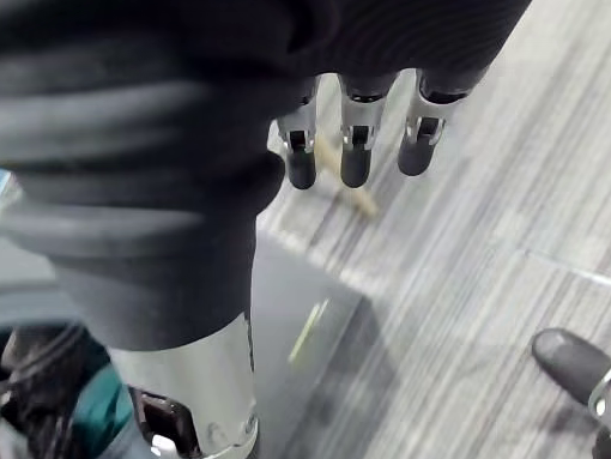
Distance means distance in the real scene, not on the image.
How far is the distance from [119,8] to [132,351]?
0.147 ft

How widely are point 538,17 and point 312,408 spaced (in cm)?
85.8

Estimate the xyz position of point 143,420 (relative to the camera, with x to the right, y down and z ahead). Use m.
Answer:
(-0.029, 0.034, 0.061)

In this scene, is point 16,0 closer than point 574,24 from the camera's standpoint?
Yes

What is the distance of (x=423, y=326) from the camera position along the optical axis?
23.61 inches

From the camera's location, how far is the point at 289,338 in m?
0.53

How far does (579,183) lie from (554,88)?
0.636 ft

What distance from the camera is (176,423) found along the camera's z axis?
0.06m

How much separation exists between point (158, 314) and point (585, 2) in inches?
36.34

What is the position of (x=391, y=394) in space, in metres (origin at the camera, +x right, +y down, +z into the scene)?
(0.145, 0.280, 0.583)

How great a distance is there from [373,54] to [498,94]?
75.1 centimetres

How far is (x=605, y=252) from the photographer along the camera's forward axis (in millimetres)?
509

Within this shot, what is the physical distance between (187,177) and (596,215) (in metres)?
0.66

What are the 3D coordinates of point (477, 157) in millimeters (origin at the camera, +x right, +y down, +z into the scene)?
(314, -130, 667)

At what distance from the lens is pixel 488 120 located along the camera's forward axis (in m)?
0.68

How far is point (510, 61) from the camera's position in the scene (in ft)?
2.32

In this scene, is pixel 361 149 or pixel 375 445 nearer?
pixel 361 149

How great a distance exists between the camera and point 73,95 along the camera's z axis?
0.148 feet

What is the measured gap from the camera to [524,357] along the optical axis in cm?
50.9

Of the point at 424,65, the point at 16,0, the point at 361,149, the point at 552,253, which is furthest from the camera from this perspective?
the point at 552,253

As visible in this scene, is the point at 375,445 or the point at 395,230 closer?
the point at 375,445

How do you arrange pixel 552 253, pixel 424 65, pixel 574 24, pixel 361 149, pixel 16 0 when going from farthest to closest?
pixel 574 24, pixel 552 253, pixel 361 149, pixel 424 65, pixel 16 0

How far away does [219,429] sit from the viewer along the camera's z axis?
0.213ft
